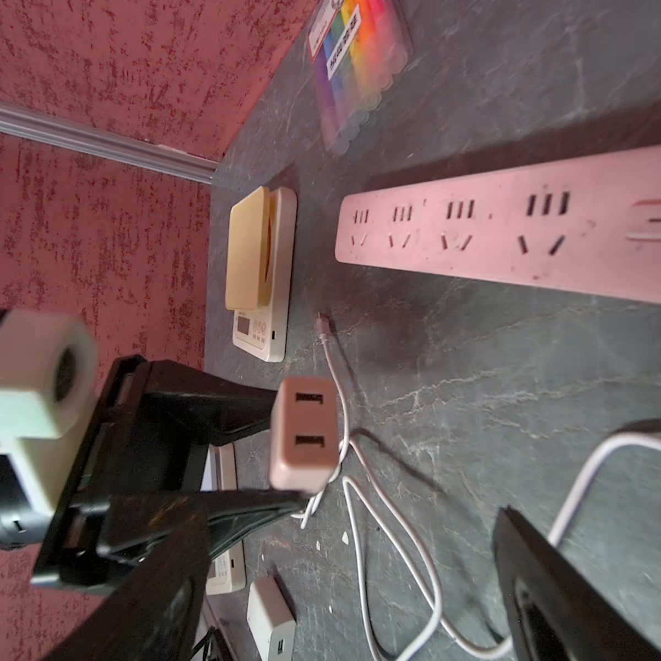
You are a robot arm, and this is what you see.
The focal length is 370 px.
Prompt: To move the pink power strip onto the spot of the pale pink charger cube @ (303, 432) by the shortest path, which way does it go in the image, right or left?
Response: left

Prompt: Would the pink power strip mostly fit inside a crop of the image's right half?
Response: yes

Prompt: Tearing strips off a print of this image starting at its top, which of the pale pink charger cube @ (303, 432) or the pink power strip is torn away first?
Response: the pink power strip

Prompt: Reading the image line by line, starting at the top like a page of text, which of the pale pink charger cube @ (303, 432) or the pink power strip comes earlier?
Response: the pink power strip

